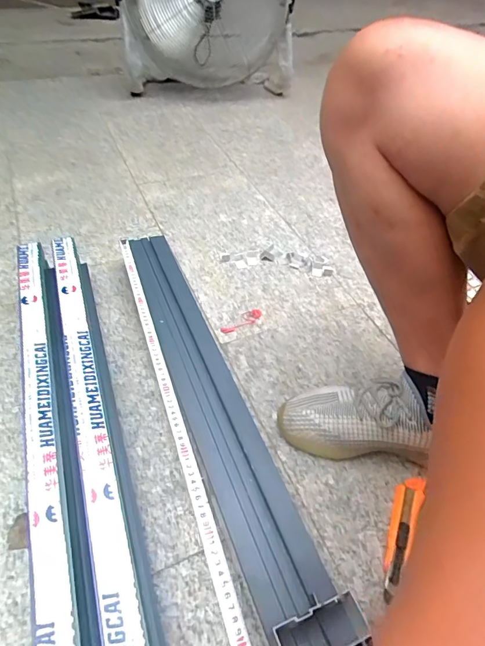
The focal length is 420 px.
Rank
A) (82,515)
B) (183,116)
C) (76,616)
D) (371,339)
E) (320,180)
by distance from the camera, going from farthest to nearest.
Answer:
(183,116) → (320,180) → (371,339) → (82,515) → (76,616)

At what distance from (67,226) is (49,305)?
39.0 centimetres

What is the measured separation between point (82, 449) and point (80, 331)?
194mm

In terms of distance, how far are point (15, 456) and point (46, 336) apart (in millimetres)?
174

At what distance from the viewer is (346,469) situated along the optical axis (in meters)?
0.597

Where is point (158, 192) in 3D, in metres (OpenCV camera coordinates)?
(-0.226, -0.351, 1.120)

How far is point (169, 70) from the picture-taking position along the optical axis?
1.740 metres

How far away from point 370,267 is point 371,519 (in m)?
0.330

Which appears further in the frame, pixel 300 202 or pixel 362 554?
pixel 300 202

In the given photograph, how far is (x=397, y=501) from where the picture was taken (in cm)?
55.6

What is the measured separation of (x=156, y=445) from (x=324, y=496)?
0.248 meters

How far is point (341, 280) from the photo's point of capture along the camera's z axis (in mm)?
884

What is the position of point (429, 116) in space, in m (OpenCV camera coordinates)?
(0.178, -0.197, 0.396)

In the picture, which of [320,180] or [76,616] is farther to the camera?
[320,180]

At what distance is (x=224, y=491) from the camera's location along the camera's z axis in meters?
0.508

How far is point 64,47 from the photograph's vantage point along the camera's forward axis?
1.986m

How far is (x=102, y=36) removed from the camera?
6.891ft

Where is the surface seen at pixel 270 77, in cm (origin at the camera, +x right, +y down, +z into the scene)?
(11.9, -105.8, 179.4)

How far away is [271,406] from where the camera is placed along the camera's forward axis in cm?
66.1

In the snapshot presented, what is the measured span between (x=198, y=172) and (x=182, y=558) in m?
1.007

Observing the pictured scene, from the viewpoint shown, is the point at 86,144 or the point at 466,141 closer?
the point at 466,141

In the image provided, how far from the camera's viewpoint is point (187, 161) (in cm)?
125.1

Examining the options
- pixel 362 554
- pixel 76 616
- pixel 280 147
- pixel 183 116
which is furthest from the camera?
pixel 183 116
